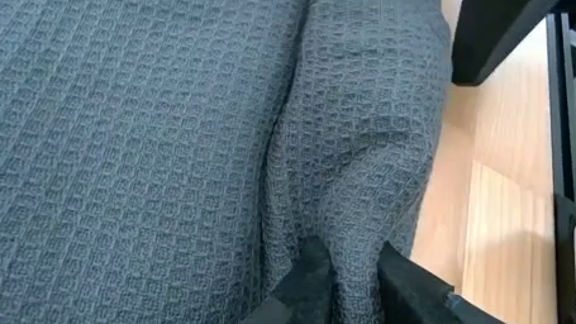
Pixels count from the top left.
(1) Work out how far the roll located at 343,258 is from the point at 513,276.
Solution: 9.2cm
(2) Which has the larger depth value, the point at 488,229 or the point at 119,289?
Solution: The point at 488,229
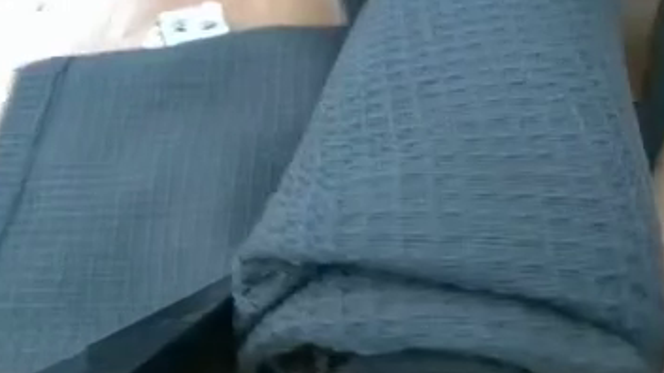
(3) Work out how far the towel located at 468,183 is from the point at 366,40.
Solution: 3.6cm
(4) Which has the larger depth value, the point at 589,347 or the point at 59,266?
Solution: The point at 59,266
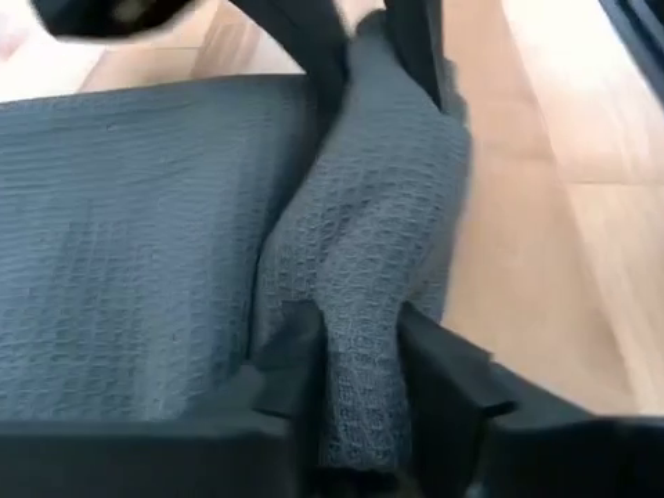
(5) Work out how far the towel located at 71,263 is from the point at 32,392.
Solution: 3.8cm
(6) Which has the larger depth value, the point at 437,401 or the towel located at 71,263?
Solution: The towel located at 71,263
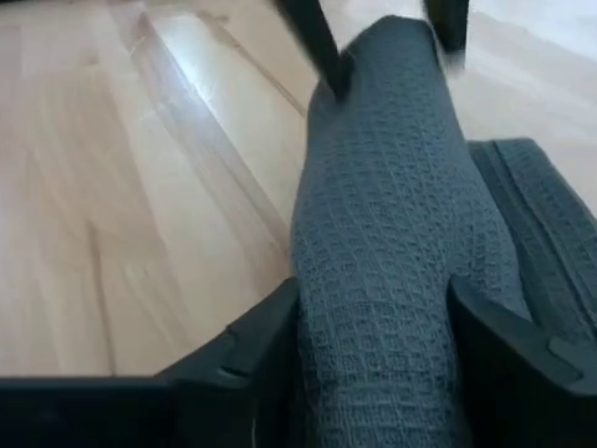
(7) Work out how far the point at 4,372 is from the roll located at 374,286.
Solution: 10.9cm
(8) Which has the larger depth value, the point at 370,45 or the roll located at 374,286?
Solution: The point at 370,45
